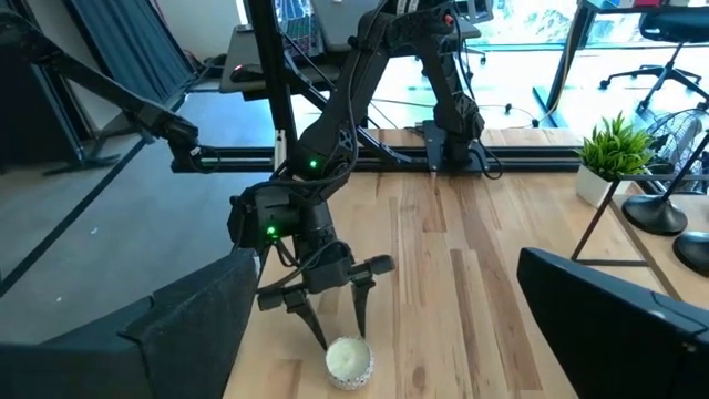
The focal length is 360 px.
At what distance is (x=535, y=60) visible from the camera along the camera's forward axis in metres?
3.435

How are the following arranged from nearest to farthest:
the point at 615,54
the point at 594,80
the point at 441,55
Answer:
1. the point at 441,55
2. the point at 594,80
3. the point at 615,54

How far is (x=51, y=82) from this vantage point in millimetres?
2225

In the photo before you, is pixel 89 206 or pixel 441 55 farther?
pixel 89 206

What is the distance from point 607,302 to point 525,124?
2789 millimetres

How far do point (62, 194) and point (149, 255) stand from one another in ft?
3.040

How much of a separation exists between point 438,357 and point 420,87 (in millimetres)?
2907

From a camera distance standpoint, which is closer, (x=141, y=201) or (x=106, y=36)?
(x=141, y=201)

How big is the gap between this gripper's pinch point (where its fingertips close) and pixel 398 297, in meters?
0.472

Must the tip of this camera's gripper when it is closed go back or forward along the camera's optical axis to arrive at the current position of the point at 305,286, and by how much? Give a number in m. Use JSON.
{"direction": "forward", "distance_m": 0.351}

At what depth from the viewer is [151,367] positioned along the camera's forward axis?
0.060 m

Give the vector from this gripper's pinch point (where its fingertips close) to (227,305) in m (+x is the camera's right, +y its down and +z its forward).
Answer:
(-0.043, 0.007, -0.023)

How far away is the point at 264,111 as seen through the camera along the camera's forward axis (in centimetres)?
290.6

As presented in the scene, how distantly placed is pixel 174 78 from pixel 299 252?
3297mm

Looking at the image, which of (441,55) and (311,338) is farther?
(441,55)

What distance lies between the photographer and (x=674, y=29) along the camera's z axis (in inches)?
101.26

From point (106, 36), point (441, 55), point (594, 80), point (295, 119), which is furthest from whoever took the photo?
point (594, 80)

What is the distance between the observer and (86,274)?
1.682m

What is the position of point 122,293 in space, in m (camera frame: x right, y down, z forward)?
(-1.076, 0.420, 1.595)

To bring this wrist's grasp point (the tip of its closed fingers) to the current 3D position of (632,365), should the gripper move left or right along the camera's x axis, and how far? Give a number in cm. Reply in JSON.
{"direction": "right", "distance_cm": 4.2}

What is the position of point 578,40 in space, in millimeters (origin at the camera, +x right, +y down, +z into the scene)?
(1422, -1042, 2316)

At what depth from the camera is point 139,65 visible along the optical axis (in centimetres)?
265.7

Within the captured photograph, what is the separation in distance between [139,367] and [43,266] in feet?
7.494

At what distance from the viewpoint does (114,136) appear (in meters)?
2.734

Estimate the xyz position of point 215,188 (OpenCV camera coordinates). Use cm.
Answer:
(-87.7, -6.6, 214.7)

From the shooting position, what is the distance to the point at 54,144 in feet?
7.603

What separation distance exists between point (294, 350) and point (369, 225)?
267mm
